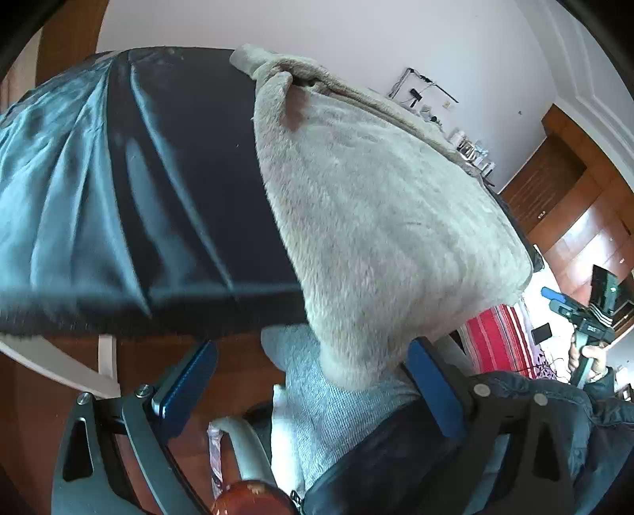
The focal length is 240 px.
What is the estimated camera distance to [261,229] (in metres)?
0.107

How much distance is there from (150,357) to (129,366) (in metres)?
0.098

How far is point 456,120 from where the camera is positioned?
1.948 metres

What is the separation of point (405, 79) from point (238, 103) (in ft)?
6.954

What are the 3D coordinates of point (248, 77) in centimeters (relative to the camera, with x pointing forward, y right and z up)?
(24.7, -9.2, 26.3)

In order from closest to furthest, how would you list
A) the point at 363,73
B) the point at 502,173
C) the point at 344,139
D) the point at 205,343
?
the point at 205,343
the point at 344,139
the point at 363,73
the point at 502,173

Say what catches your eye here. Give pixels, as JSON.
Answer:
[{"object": "beige fleece garment", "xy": [388, 221]}, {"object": "dark sheet", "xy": [166, 190]}, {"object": "wooden wardrobe", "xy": [574, 206]}, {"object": "grey knitted trouser leg", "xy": [337, 412]}]

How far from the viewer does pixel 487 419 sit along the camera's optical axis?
0.047 meters

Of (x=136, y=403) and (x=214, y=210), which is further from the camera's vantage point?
(x=214, y=210)

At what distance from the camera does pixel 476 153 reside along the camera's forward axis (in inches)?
88.21

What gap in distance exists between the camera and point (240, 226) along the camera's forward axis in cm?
10.3

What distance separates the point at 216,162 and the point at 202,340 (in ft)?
0.312

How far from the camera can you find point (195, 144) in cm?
12.1

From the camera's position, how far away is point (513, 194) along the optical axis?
309.4cm

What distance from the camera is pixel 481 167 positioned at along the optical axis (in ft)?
7.929

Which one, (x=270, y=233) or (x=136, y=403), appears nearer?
(x=136, y=403)

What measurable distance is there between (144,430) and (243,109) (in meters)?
0.226

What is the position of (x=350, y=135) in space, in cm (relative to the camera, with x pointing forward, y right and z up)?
(19.6, 3.2, 12.1)
